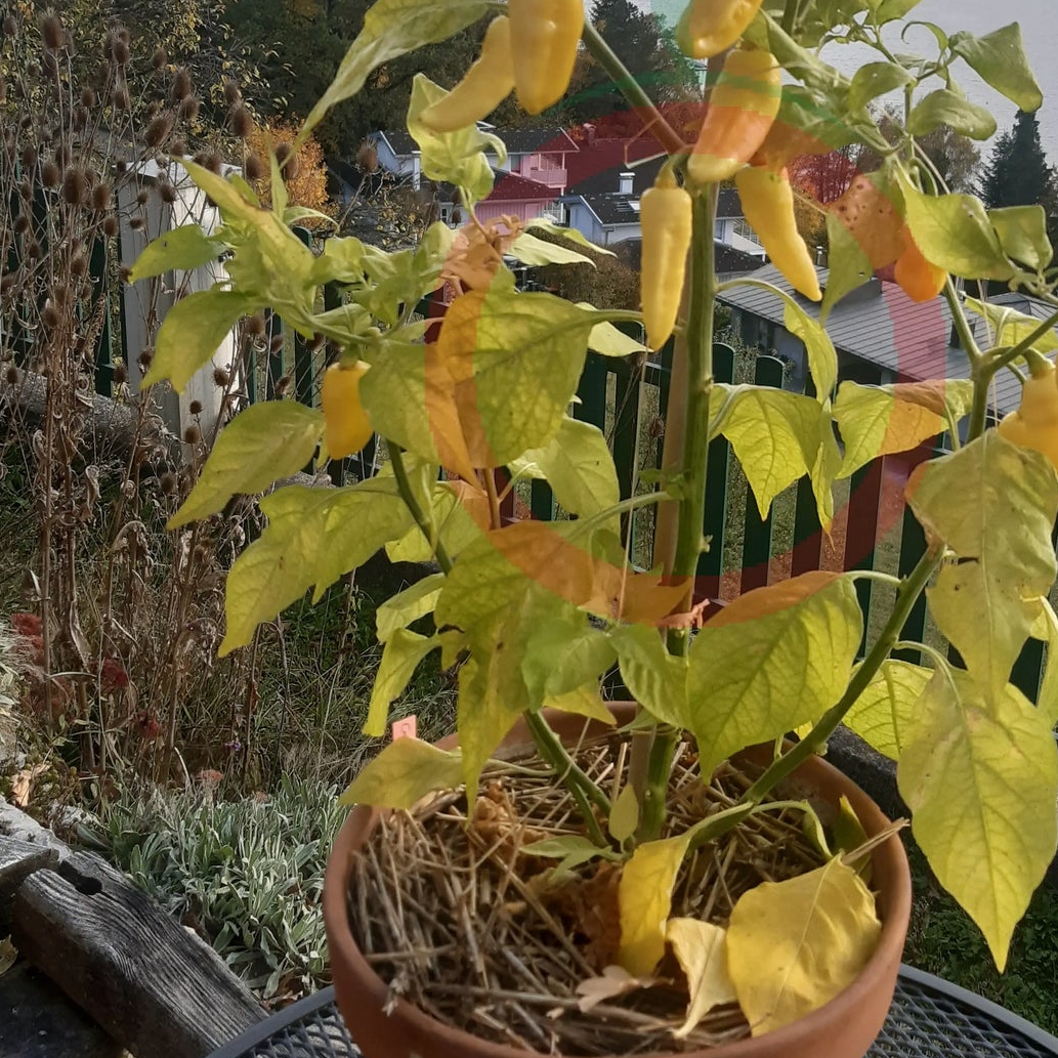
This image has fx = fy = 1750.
Input: The yellow pepper fruit seen at (663, 256) or the plant stem seen at (692, 499): which one is nearer the camera?
Output: The yellow pepper fruit is in front.
Input: how far away is the spot at pixel (943, 770) from the camera in this shot
(Unit: cm)
Output: Looks like 76.2 cm.
Input: Camera distance of the spot at pixel (477, 395)? (Unit: cm)
Output: It's about 73.5 cm away.
Input: Does the spot at pixel (572, 462) fall at a range of less than 200 cm from the camera?
Output: yes
Input: how far away is the spot at pixel (951, 781) from the camera in this shot
(Unit: cm)
Output: I'd say 76.1 cm.
Input: How far are the spot at pixel (477, 395) and the plant stem seen at (692, 499) from each other? (Unit: cm)
Output: Around 13.7 cm.
Input: Say how far the spot at pixel (943, 770) is from the yellow pepper fruit seen at (663, 256). (Unit: cm)
Output: Just about 25.9 cm.
